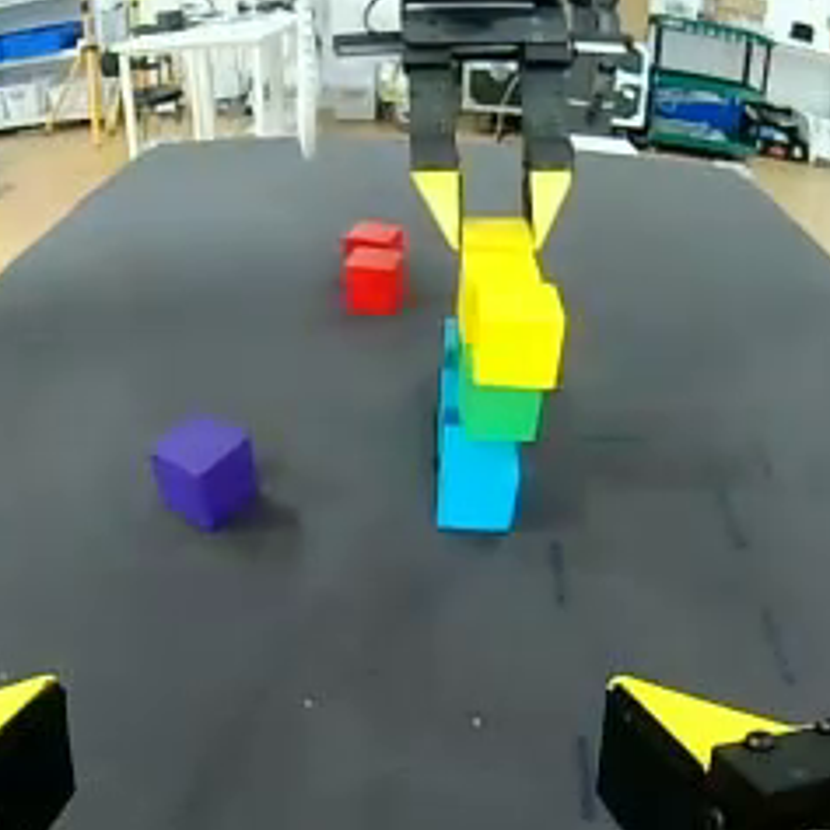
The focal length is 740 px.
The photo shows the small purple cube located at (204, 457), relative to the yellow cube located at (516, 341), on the left.
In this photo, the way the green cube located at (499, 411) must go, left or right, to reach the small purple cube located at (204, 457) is left.
